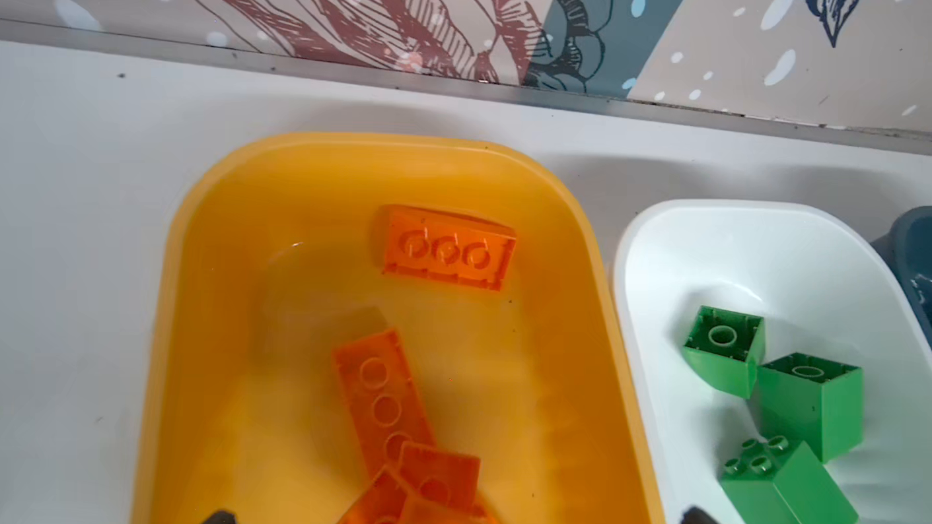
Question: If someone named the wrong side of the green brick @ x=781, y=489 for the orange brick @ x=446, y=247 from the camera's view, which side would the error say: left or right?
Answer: right

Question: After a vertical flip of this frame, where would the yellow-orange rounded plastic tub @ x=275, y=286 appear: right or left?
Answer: left

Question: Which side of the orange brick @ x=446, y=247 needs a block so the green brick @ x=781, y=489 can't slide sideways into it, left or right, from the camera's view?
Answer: right

